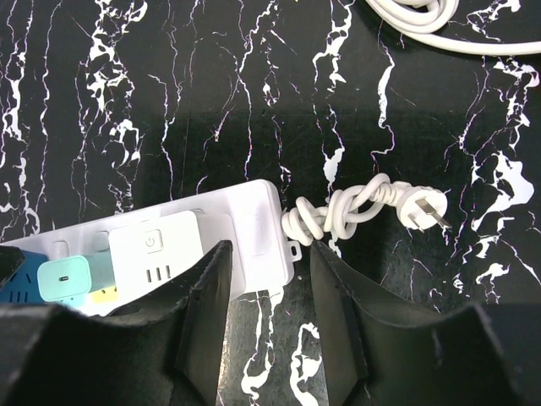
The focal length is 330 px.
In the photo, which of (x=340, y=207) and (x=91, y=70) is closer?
(x=340, y=207)

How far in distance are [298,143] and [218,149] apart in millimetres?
68

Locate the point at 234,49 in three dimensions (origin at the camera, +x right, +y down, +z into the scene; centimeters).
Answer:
(-3.4, -13.4, 28.1)

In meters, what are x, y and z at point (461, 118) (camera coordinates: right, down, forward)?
(0.137, -0.064, 0.240)

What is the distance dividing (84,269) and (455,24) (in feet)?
1.037

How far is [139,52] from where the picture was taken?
302mm

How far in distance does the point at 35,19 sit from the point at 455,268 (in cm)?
44.8

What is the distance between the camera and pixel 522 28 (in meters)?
0.234

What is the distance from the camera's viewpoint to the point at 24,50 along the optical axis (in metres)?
0.331

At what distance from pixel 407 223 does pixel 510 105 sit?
11.5 cm

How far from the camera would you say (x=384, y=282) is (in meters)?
0.246

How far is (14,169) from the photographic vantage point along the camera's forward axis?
0.326m

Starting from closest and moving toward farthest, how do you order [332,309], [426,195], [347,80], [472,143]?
1. [332,309]
2. [426,195]
3. [472,143]
4. [347,80]

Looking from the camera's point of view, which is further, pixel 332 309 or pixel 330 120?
pixel 330 120

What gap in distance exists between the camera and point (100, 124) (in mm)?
307

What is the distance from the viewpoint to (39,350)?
3.3 cm

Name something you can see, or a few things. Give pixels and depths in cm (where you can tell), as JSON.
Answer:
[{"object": "loose pronged plug", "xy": [423, 210], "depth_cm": 21.7}, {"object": "white cube plug", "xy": [156, 254], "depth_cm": 18.3}, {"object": "knotted white cord", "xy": [355, 207]}]

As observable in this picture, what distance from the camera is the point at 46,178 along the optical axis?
317 millimetres
